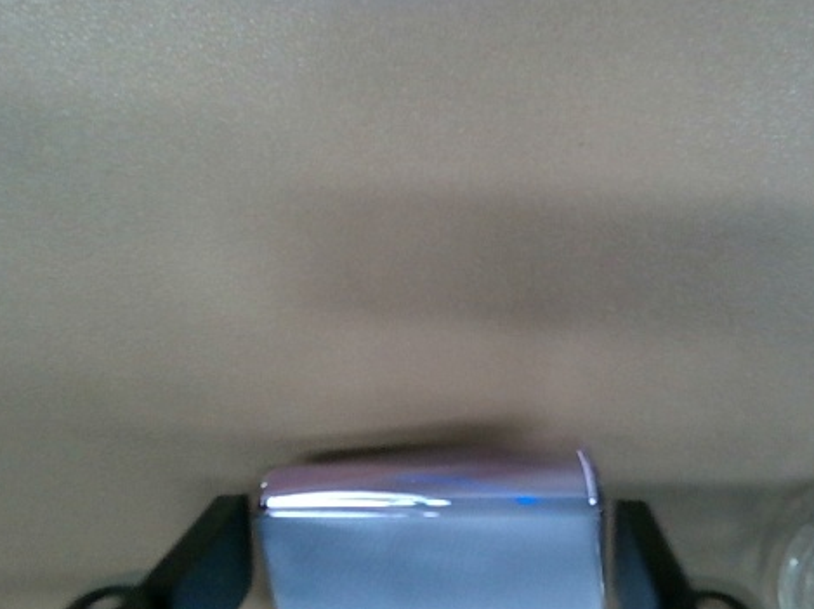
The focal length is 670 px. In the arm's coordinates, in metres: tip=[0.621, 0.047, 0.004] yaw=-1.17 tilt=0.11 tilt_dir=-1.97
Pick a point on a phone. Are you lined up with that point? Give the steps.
Phone: at (427, 569)
Going straight down, the gripper lands at: (439, 521)
Gap right in the image ≈ -0.002 m
Gap up in the image ≈ 0.002 m
Image right, in the arm's axes = (cos(yaw), sin(yaw)) = (cos(-1.17), sin(-1.17)) = (0.390, -0.921)
Image up, in the arm's axes = (-sin(yaw), cos(yaw)) = (0.921, 0.390)
Move = gap right * image right + gap up * image up = -0.002 * (0.390, -0.921) + 0.002 * (0.921, 0.390) = (0.001, 0.003) m
Goal = tip + move = (0.621, 0.047) + (0.001, 0.003) = (0.622, 0.050) m
Length of the move = sqrt(0.001^2 + 0.003^2) = 0.003 m
Lined up (within 0.02 m)? 0.003 < 0.02, so yes
